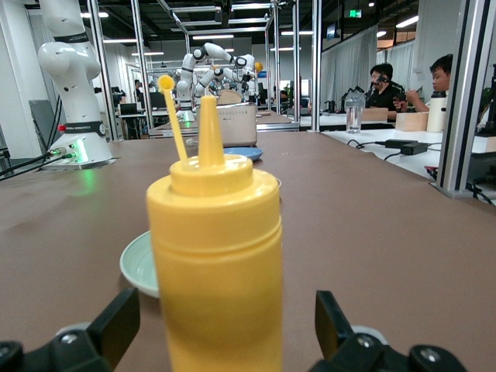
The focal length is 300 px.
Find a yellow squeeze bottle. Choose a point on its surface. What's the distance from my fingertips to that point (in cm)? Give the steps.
Where the fingertips would meet: pixel (230, 296), depth ~ 16.4 cm
Yellow squeeze bottle: pixel (214, 216), depth ~ 11.3 cm
Forward = object depth - fingertip depth = 11.3 - 16.4 = -5.1 cm
Right of the fingertips ~ -0.3 cm
Down from the fingertips ~ -4.9 cm
Total distance = sqrt(forward**2 + right**2 + down**2) = sqrt((-5.1)**2 + (-0.3)**2 + (-4.9)**2) = 7.1 cm
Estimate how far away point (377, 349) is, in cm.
10.0
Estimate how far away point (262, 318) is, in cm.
13.6
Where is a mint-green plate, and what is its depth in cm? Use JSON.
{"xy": [136, 263], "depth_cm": 36.6}
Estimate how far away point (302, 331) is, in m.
0.268
